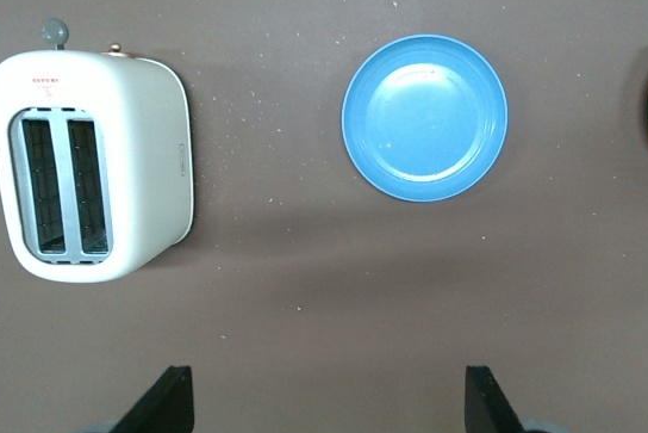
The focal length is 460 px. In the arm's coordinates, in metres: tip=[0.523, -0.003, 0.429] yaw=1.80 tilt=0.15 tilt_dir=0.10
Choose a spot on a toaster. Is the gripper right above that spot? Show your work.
Toaster: pixel (89, 127)
Going straight down, the gripper lands at: (357, 171)
Gap right in the image ≈ -0.261 m
Gap up in the image ≈ 0.069 m
Image right, in the arm's axes = (cos(yaw), sin(yaw)) = (cos(1.80), sin(1.80)) = (-0.227, 0.974)
Image up, in the arm's axes = (-sin(yaw), cos(yaw)) = (-0.974, -0.227)
Move = gap right × image right + gap up × image up = -0.261 × (-0.227, 0.974) + 0.069 × (-0.974, -0.227) = (-0.008, -0.270) m
Goal = tip + move = (0.523, -0.003) + (-0.008, -0.270) = (0.515, -0.273) m
Distance to move = √((-0.008)² + (-0.270)²) = 0.270 m
Lined up (within 0.02 m)? 0.270 ≥ 0.02, so no
